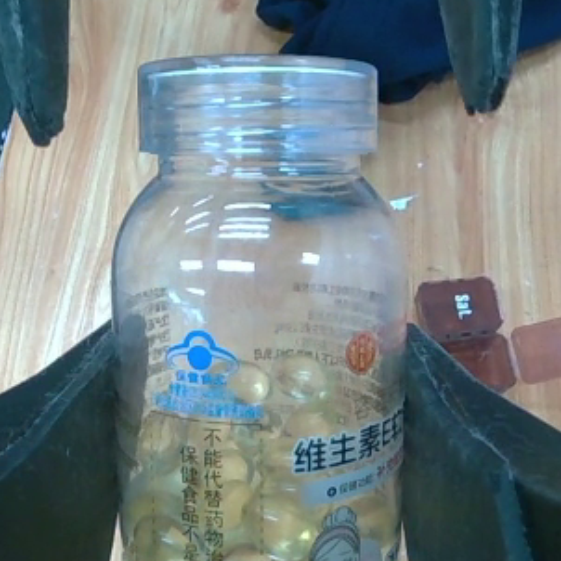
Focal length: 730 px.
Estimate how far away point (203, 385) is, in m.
0.10
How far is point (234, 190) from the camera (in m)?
0.10
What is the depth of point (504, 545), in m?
0.07
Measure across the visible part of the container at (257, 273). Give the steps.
Physical size: about 4.4 cm
Opposite edges: (119, 365), (402, 365)
Size in the image = 402 - 119 = 283 px
